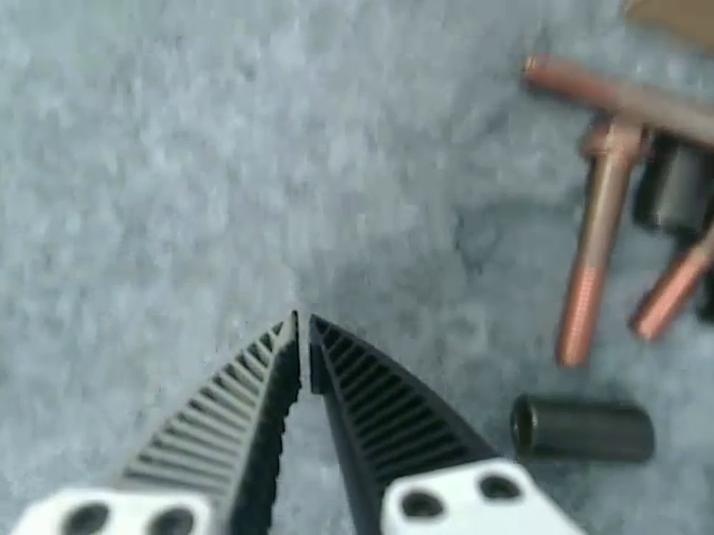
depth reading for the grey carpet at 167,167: 141 mm
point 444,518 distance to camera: 69 mm
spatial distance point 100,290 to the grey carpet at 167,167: 39 mm
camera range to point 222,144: 140 mm
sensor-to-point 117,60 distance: 142 mm
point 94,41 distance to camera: 143 mm
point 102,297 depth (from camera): 142 mm
